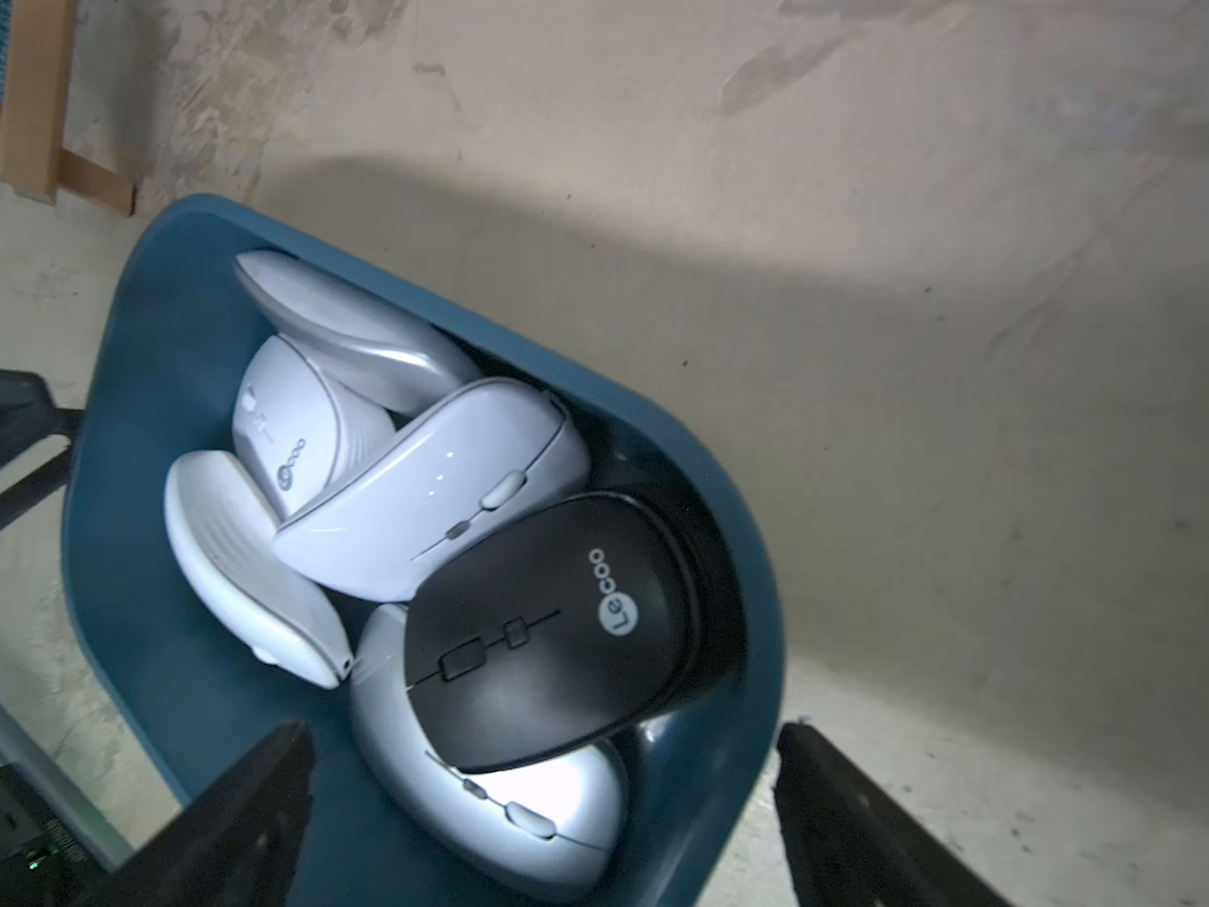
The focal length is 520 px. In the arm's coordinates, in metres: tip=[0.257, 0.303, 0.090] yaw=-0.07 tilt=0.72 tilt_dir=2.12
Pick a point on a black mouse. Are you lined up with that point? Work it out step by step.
Black mouse: at (556, 628)
Where the gripper would land if it went straight down: (607, 705)
Error right in the image ~ -0.012 m
Error up in the image ~ 0.015 m
Image right, in the arm's axes = (cos(yaw), sin(yaw)) = (cos(-0.07), sin(-0.07)) = (0.998, -0.070)
Image up, in the arm's axes = (-sin(yaw), cos(yaw)) = (0.070, 0.998)
Move = error right * image right + error up * image up = -0.012 * (0.998, -0.070) + 0.015 * (0.070, 0.998) = (-0.011, 0.016) m
Goal = tip + move = (0.257, 0.303) + (-0.011, 0.016) = (0.246, 0.319) m
Distance to move = sqrt((-0.011)**2 + 0.016**2) = 0.019 m
Lined up (within 0.02 m)? 0.019 < 0.02, so yes
